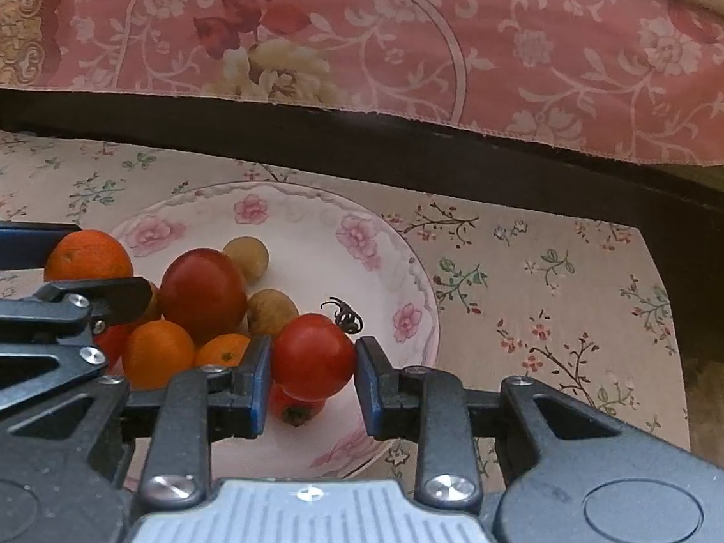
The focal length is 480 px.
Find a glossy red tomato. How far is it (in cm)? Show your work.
Position in the image: (311, 365)
Edge pixels: (280, 332), (343, 387)
Size in the image = sqrt((343 - 280)**2 + (387 - 332)**2) = 84 px
True size ~ 2.5 cm
Depth = focal length * true size / size in the image = 480 * 2.5 / 84 = 14.3 cm
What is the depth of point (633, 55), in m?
0.209
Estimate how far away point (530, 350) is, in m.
0.220
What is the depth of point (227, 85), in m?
0.303
